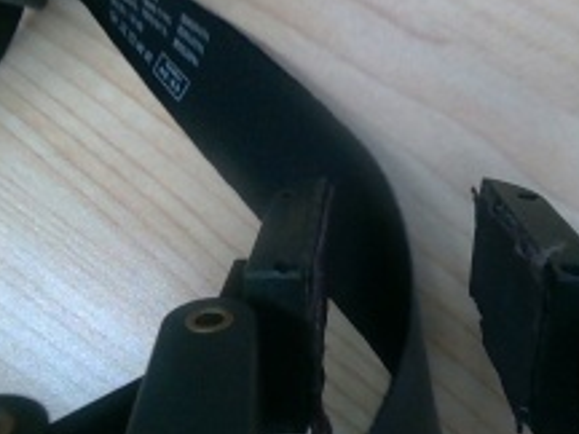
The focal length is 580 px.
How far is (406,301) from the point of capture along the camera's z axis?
11.6 cm

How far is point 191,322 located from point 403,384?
0.056 metres

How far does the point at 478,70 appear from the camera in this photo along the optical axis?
0.135 metres

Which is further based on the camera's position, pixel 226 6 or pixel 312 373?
pixel 226 6

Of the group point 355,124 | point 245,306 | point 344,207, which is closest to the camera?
point 245,306

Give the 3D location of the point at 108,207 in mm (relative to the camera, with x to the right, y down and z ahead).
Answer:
(-42, -2, 140)

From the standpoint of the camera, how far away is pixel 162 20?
0.430 feet

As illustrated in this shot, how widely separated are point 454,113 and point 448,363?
0.057 meters

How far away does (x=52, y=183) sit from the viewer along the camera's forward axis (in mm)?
144

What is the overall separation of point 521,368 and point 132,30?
4.36 inches

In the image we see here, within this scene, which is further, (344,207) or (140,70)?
(140,70)

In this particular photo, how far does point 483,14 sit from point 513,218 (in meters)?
0.076

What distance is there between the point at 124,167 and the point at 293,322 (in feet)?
0.273

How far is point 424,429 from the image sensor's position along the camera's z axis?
94 mm

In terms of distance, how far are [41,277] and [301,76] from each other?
0.250ft

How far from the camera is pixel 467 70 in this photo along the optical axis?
135 mm

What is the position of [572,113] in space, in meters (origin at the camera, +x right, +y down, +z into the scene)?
(0.066, -0.024, 0.129)

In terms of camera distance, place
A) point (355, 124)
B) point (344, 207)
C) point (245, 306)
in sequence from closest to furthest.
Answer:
1. point (245, 306)
2. point (344, 207)
3. point (355, 124)

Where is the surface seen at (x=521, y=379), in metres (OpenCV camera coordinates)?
(0.032, 0.022, 0.078)

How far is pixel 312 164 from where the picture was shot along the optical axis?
120 mm

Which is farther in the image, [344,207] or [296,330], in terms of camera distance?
[344,207]

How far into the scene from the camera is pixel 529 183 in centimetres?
12.7

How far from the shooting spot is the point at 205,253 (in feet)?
0.440
